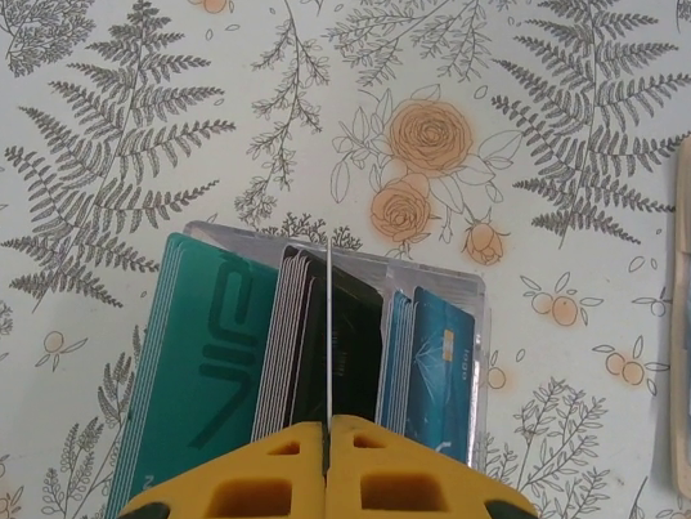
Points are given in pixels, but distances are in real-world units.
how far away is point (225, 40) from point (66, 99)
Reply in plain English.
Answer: In the real scene, point (66, 99) and point (225, 40) are separated by 8.2 centimeters, point to point.
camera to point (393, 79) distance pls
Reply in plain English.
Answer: The distance from the camera to point (393, 79) comes out to 24.9 centimeters.
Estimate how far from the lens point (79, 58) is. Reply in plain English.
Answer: From the lens, point (79, 58) is about 23.9 centimeters away.
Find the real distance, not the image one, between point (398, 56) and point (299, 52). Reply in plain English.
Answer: The direct distance between point (398, 56) and point (299, 52) works out to 4.9 centimeters.
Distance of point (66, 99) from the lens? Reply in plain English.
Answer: Point (66, 99) sits 23.3 centimeters from the camera.
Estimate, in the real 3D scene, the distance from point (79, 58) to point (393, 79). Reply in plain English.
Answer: The straight-line distance between point (79, 58) and point (393, 79) is 15.4 centimeters.
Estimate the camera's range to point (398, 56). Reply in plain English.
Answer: The distance between the lens and point (398, 56) is 25.3 centimeters.
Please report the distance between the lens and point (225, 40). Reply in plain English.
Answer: The estimated depth of point (225, 40) from the camera is 24.8 centimeters.
